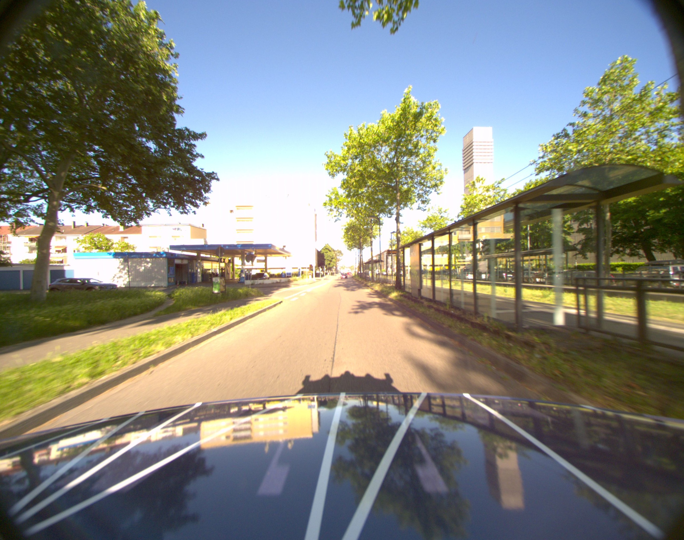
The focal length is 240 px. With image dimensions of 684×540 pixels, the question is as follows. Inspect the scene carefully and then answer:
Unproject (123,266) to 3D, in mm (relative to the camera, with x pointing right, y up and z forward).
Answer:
(-25634, 721, 28052)

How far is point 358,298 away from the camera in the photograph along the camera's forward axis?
1482 centimetres

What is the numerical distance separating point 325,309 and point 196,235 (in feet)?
226

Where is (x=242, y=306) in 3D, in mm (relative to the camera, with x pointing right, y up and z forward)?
(-4692, -1590, 11174)

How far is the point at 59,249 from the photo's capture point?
206ft

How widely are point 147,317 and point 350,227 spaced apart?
105ft

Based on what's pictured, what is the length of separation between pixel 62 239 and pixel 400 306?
3704 inches

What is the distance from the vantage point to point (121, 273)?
2803 centimetres

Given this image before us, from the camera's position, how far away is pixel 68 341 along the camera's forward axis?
19.5ft

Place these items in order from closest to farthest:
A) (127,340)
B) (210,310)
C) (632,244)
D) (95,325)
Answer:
(127,340), (95,325), (210,310), (632,244)

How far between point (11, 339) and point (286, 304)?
8.72 m

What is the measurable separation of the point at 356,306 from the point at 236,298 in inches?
274

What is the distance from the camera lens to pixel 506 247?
38.1m

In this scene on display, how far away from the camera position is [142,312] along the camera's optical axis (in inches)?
362

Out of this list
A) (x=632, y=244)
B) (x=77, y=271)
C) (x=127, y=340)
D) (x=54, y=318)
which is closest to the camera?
(x=127, y=340)

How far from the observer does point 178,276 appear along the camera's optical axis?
1343 inches

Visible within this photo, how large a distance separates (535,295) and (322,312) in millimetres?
12242

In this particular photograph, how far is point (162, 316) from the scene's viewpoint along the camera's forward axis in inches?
347

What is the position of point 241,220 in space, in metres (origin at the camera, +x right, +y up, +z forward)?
(-26.44, 13.43, 62.24)

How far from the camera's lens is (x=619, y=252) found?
36.3 m

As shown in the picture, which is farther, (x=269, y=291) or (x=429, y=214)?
(x=429, y=214)

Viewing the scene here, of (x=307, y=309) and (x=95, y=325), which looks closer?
(x=95, y=325)

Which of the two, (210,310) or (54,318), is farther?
(210,310)
